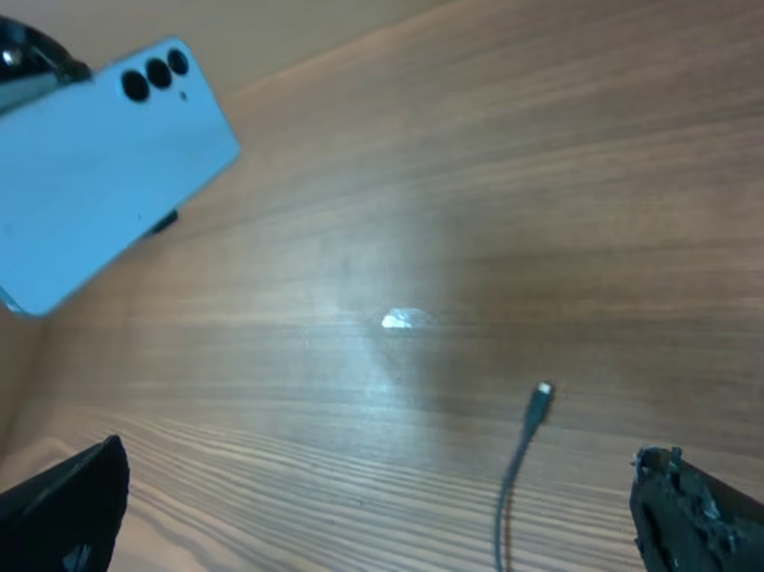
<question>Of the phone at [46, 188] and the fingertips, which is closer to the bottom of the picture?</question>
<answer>the fingertips</answer>
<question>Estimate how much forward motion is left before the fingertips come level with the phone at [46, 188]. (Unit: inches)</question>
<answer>5.4 in</answer>
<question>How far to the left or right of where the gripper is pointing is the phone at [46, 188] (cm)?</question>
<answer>left: 13.8 cm</answer>
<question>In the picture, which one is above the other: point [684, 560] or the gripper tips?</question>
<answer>the gripper tips</answer>
